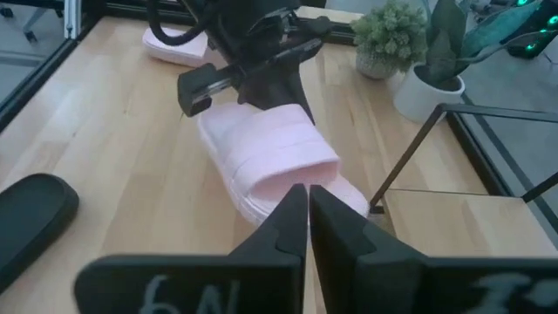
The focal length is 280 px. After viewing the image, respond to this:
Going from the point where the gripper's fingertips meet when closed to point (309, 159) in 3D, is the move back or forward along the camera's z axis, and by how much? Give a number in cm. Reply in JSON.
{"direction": "forward", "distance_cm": 12.8}

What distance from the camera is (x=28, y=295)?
273 millimetres

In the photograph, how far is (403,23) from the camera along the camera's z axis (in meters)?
0.495

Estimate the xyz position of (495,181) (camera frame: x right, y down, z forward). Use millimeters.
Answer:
(328, 39, 425)

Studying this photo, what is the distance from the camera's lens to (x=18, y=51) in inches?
67.24

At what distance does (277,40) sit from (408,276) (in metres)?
0.272

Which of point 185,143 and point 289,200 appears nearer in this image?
point 289,200

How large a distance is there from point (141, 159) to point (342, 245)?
0.379 m

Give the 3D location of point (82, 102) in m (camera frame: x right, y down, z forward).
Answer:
(-0.306, -0.084, 0.443)

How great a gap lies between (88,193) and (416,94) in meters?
0.517

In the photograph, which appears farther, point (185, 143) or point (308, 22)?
point (185, 143)

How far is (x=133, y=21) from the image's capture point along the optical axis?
61.5cm

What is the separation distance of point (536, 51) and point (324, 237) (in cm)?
371.1

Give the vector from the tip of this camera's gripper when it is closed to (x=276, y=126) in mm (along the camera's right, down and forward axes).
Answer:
(-11, -45, 154)

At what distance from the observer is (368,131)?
489 millimetres

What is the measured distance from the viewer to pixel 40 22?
1.927 metres

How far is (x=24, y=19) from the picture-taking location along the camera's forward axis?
1.921m

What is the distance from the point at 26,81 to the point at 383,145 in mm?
582

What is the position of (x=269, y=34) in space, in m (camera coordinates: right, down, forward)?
(-0.008, -0.118, 0.277)

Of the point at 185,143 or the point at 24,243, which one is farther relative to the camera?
the point at 185,143

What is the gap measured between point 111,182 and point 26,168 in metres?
0.107

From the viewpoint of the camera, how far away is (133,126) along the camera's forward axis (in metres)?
0.426

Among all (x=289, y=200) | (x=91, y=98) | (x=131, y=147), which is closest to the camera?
(x=289, y=200)

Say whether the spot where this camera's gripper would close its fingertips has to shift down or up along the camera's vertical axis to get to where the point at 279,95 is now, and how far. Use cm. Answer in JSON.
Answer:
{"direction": "up", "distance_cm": 7.8}

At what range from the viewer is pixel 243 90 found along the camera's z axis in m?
0.287

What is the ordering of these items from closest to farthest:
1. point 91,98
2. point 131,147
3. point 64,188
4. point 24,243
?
point 24,243 < point 64,188 < point 131,147 < point 91,98

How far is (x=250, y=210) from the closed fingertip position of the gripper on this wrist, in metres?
0.130
